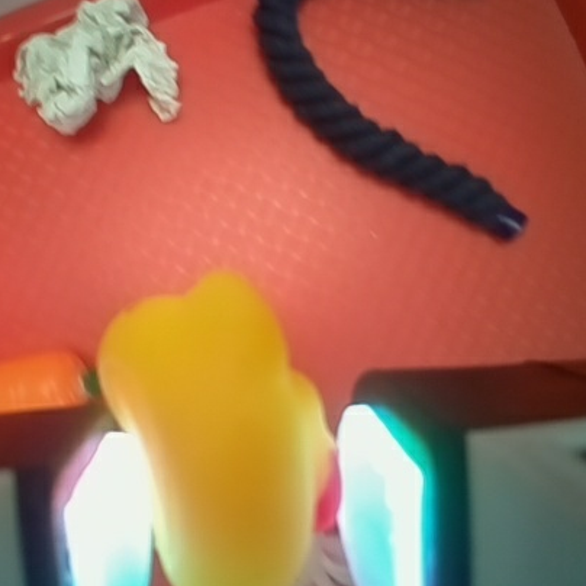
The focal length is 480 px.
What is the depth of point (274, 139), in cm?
20.1
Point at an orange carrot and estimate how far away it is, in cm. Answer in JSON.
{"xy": [50, 380], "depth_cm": 17.7}
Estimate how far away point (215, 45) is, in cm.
20.2
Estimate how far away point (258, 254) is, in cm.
19.8
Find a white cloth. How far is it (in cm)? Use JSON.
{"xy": [68, 68], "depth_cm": 16.7}
